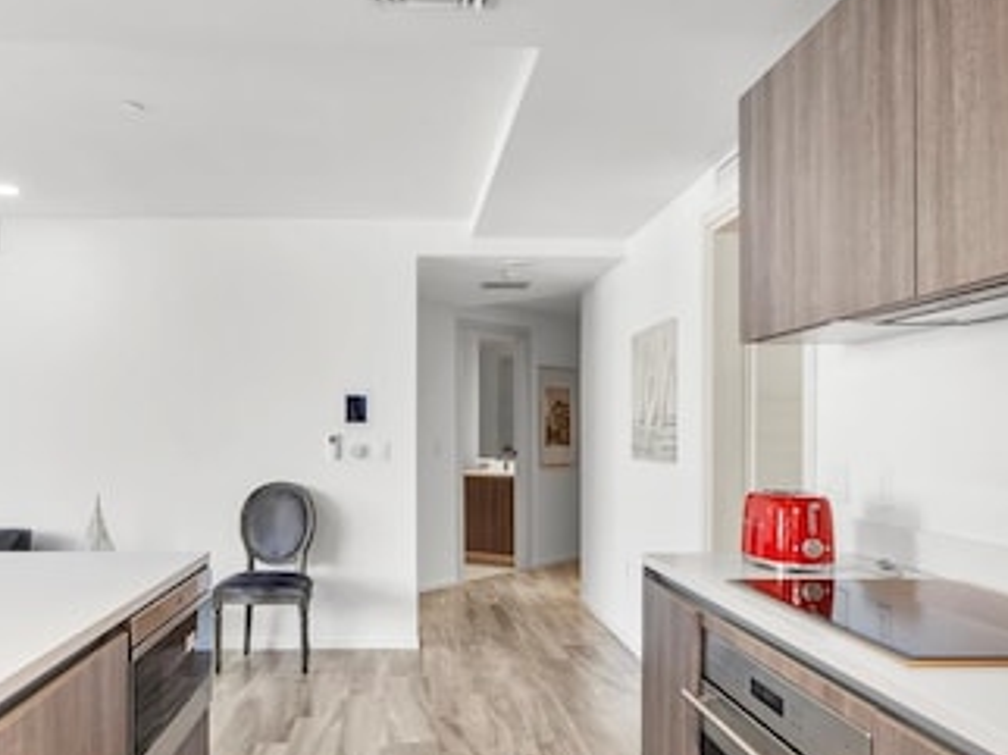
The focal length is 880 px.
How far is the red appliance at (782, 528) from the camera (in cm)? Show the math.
Edge pixels: (740, 528), (834, 528)
True size ≈ 24.8 cm
Size in pixels = 834 − 740 = 94 px
Depth = focal length × true size ÷ size in pixels = 880 × 24.8 ÷ 94 = 232.2 cm
